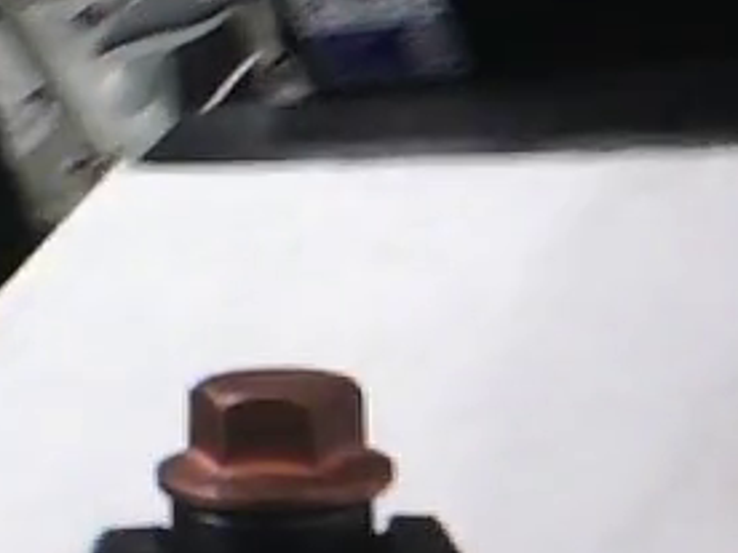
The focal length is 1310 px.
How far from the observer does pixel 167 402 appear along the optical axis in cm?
65.3

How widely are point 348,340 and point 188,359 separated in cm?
10.4

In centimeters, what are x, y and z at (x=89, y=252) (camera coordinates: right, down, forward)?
(-18.5, -1.6, 85.6)

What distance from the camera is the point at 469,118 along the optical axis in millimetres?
742

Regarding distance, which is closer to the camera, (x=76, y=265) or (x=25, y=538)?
(x=25, y=538)

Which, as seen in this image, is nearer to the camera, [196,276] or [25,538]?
[25,538]

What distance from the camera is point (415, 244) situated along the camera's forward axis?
66.0cm

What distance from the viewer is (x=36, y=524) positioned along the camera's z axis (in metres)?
0.621

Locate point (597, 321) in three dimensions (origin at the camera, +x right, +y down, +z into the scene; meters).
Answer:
(0.092, 0.018, 0.541)

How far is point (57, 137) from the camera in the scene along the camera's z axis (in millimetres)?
2547

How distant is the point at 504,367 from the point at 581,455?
0.072 meters

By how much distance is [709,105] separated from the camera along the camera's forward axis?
2.077 ft

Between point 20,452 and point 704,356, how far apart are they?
1.199 feet

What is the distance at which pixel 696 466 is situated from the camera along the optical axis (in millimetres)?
454

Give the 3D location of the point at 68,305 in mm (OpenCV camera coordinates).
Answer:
(-187, 18, 803)

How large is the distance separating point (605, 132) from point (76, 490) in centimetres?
31.3

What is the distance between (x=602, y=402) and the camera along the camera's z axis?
19.73 inches

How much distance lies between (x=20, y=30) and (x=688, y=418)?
2.244 metres

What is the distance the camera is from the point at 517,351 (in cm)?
55.1

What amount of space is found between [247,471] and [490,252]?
52.1cm
